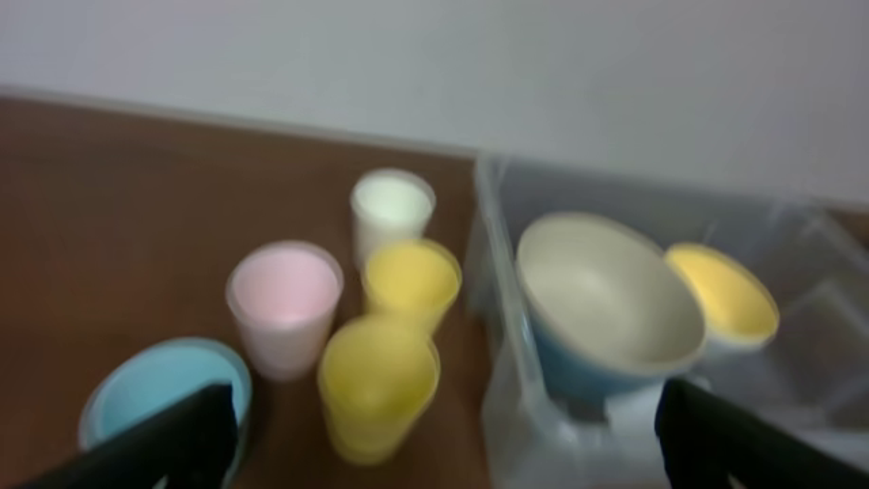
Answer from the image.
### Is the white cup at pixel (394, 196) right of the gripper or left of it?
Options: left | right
left

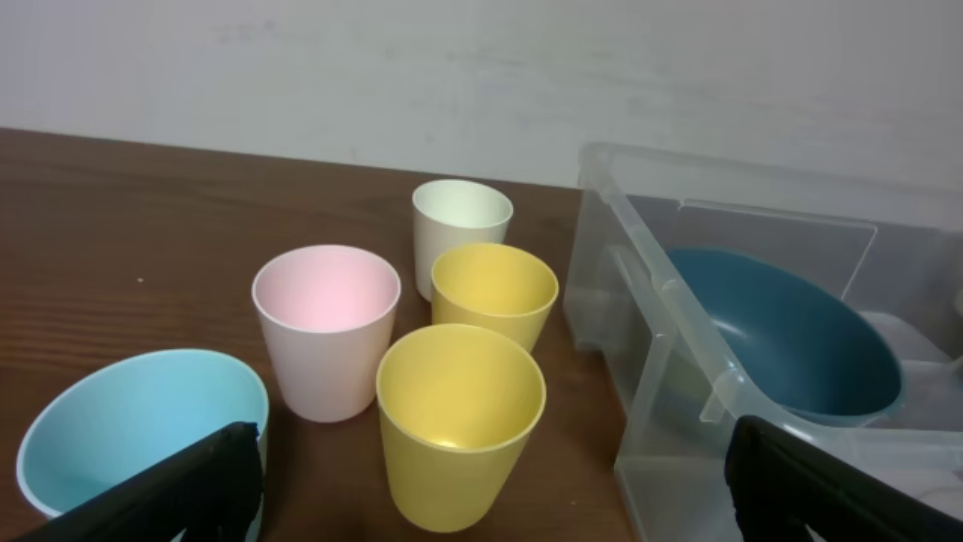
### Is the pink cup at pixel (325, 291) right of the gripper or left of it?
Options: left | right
left

